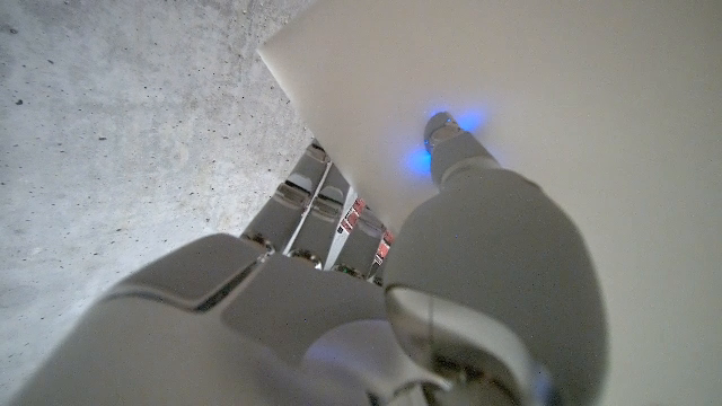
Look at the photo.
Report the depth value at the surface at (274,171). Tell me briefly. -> Looks like 71.8 centimeters.
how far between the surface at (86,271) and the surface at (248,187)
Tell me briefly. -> Around 35.3 centimeters.
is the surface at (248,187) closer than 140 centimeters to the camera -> yes
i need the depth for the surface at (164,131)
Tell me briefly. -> Estimated at 46.6 centimeters.
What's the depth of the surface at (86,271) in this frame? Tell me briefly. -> It's 51.8 centimeters away.
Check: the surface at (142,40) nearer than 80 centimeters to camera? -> yes
